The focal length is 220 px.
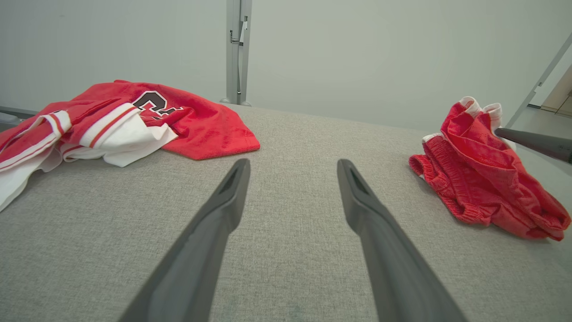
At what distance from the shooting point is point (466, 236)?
0.222 meters

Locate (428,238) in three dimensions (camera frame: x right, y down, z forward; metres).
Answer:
(0.143, 0.087, 0.214)

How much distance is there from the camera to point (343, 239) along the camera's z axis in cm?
19.8

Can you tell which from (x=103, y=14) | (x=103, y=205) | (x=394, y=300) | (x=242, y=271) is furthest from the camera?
(x=103, y=14)

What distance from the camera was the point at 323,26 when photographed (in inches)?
23.32

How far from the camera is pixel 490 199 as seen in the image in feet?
0.745

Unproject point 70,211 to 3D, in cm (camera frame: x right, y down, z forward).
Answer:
(-19.1, 5.3, 18.2)

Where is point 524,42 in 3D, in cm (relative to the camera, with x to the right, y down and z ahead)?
(68.1, -31.2, 58.2)

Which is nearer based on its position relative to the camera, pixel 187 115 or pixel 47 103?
pixel 187 115

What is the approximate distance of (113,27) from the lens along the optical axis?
58.5 cm

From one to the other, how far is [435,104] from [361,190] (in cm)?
78.7

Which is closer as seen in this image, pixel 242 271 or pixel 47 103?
pixel 242 271

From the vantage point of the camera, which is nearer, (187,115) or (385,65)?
(187,115)

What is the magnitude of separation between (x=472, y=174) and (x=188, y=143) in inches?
13.07

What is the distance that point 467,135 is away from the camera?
10.04 inches

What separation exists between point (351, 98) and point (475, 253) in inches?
22.25

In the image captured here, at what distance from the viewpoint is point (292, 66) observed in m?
0.654

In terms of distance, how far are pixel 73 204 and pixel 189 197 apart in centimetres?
10.1

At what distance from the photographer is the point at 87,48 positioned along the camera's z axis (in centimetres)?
61.4

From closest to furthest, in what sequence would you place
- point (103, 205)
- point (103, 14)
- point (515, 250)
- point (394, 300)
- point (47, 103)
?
point (394, 300) < point (103, 205) < point (515, 250) < point (103, 14) < point (47, 103)

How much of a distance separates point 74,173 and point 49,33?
704 mm

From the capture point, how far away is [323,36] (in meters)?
0.607

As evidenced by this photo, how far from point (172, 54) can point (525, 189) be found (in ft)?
2.584
